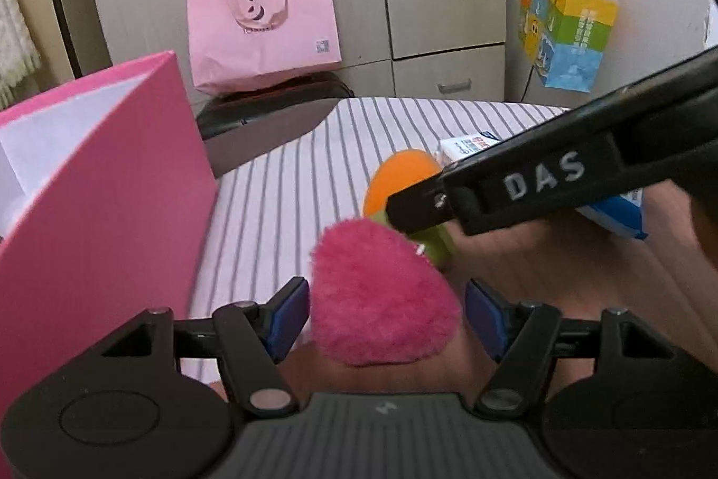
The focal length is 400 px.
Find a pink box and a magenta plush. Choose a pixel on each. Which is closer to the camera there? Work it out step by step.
Pink box: pixel (78, 173), depth ≈ 11.1 cm
Magenta plush: pixel (380, 302), depth ≈ 14.6 cm
Compare the depths: 11.1 < 14.6
Closer to the camera: pink box
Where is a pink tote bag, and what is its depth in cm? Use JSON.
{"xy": [263, 27], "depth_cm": 73.6}
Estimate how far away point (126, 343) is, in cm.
7.3
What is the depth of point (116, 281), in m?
0.128
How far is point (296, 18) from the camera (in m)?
0.742
